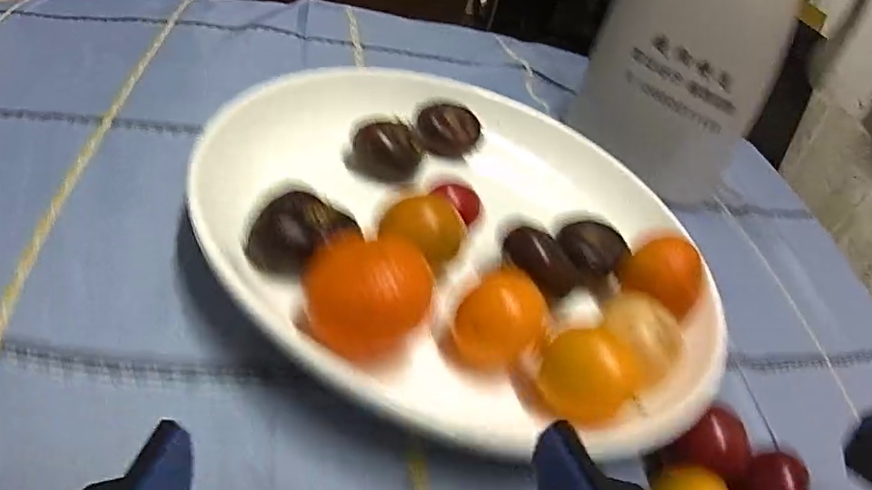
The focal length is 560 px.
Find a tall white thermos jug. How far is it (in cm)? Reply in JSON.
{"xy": [696, 31], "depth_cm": 29.4}
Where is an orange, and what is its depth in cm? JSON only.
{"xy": [368, 293], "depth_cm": 17.5}
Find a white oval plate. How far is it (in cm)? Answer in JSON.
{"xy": [287, 133], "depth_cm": 27.9}
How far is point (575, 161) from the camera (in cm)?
32.5
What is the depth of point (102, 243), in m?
0.22
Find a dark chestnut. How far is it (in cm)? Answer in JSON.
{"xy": [530, 249], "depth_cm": 21.9}
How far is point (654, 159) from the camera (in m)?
0.36
